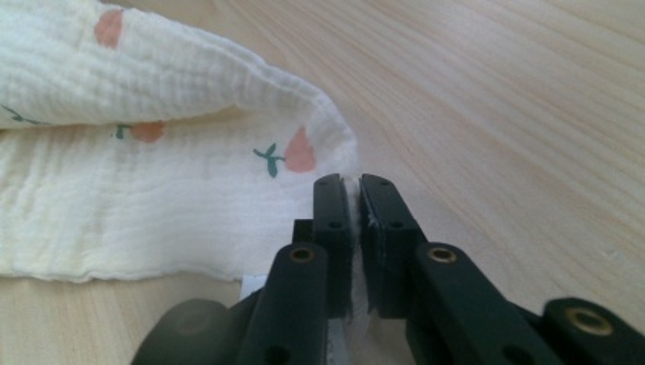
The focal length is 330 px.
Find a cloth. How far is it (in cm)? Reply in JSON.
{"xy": [171, 143], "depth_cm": 13.0}
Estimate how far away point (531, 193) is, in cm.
10.8
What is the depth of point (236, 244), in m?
0.10
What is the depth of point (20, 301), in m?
0.12
